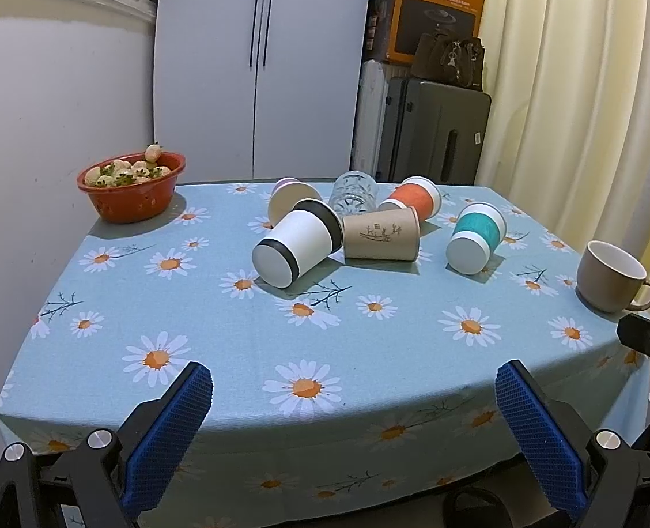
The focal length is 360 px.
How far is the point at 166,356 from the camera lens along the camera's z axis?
11.13 inches

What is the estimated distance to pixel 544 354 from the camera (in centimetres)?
30.6

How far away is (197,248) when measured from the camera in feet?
1.453

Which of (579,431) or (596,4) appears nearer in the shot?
(579,431)

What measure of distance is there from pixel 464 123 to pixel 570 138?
45.8 cm

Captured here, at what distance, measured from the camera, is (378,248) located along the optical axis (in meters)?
0.417

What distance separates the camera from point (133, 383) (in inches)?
9.92

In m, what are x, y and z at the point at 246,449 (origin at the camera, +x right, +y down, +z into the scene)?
(-0.063, 0.143, 0.246)

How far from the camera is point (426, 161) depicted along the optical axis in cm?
135.9

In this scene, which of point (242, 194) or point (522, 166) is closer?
point (242, 194)

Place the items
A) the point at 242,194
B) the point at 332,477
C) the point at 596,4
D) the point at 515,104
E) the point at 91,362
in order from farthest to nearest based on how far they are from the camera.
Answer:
the point at 515,104 → the point at 596,4 → the point at 242,194 → the point at 332,477 → the point at 91,362

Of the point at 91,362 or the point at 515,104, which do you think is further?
the point at 515,104

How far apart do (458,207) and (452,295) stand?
0.300m

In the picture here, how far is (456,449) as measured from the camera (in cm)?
34.1

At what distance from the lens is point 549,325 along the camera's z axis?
1.130 feet

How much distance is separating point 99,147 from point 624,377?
146.7 centimetres

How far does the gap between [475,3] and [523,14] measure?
12.24 inches

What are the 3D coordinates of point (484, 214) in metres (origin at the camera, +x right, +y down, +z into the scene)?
(0.212, -0.066, 0.438)

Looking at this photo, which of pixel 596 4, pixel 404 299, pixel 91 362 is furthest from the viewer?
pixel 596 4

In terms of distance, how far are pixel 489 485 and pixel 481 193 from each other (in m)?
0.623

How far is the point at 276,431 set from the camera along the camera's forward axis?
0.795 feet

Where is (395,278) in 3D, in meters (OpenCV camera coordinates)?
(0.082, 0.017, 0.414)

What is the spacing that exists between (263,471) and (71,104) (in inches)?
40.01
